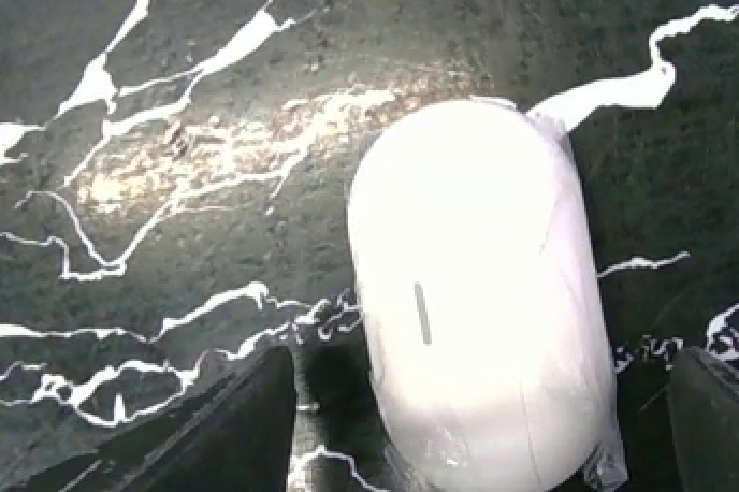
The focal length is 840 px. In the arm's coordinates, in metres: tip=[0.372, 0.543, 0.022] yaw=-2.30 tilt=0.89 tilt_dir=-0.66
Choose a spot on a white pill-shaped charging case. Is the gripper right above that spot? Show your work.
White pill-shaped charging case: pixel (477, 295)
Going straight down, the gripper lands at: (475, 361)
Offset right in the picture ≈ 0.001 m
Offset up in the picture ≈ 0.012 m
Picture right, in the arm's axes = (cos(yaw), sin(yaw)) = (cos(-2.30), sin(-2.30)) = (-0.666, -0.746)
Picture up, in the arm's axes = (-sin(yaw), cos(yaw)) = (0.746, -0.666)
Move = offset right × picture right + offset up × picture up = 0.001 × (-0.666, -0.746) + 0.012 × (0.746, -0.666) = (0.008, -0.009) m
Goal = tip + move = (0.372, 0.543) + (0.008, -0.009) = (0.380, 0.534) m
Distance to move = √(0.008² + (-0.009)²) = 0.012 m
Lined up (within 0.02 m)? 0.012 < 0.02, so yes
